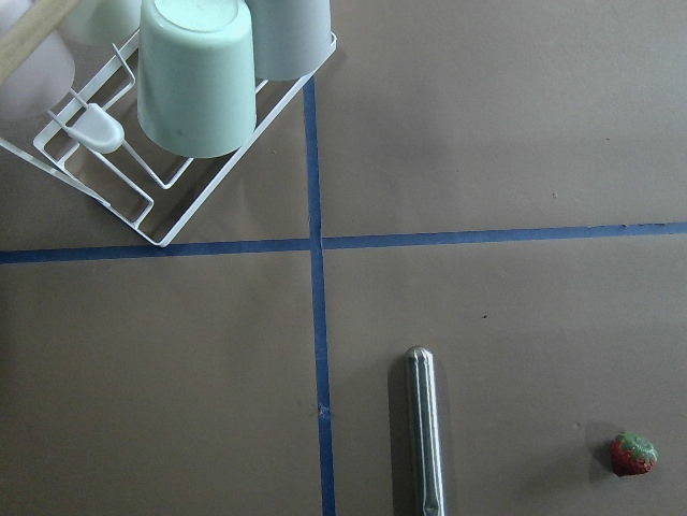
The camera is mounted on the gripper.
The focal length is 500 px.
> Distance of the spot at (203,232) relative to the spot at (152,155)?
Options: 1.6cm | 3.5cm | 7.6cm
7.6cm
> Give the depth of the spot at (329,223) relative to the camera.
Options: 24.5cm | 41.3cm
41.3cm
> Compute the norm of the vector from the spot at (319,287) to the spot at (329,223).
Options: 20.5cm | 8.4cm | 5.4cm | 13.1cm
5.4cm
